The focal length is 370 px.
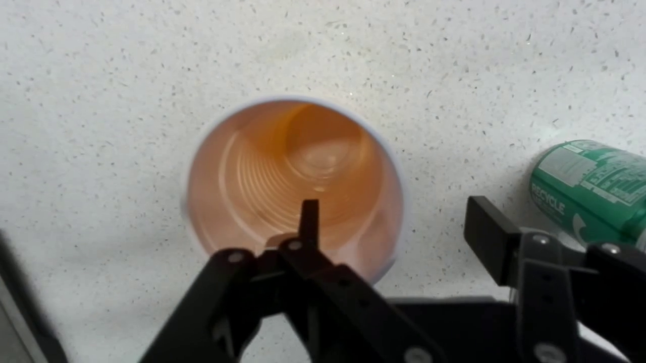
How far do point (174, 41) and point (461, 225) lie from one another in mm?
236

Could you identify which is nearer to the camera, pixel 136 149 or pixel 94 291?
pixel 136 149

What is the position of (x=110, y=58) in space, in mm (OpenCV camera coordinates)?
(-149, -85, 256)

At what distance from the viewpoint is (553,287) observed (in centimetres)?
9.2

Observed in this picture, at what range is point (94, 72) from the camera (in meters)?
0.26

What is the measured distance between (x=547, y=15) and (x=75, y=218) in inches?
14.43

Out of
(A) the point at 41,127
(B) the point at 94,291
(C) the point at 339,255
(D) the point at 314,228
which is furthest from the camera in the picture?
(B) the point at 94,291

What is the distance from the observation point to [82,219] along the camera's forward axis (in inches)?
11.75

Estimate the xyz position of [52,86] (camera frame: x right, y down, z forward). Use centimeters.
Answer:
(-19.6, -6.8, 26.6)

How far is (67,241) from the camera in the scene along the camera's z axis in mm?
306

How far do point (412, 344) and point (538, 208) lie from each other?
22.8cm

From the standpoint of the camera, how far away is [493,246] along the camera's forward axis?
0.14 meters

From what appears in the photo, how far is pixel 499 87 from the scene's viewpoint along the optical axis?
23.6 cm

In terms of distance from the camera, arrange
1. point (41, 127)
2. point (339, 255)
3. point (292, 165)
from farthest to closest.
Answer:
point (41, 127) > point (292, 165) > point (339, 255)

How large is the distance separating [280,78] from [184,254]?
0.16 m

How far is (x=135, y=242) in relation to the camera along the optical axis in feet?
0.98

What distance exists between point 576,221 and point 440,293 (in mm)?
120

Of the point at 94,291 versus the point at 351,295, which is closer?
the point at 351,295

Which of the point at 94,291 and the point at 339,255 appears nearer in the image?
the point at 339,255

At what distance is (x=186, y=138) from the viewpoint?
26.9 centimetres

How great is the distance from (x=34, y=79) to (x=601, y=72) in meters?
0.38

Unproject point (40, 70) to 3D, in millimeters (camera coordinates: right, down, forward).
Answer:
(-203, -79, 263)

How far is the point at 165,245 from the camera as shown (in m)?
0.30
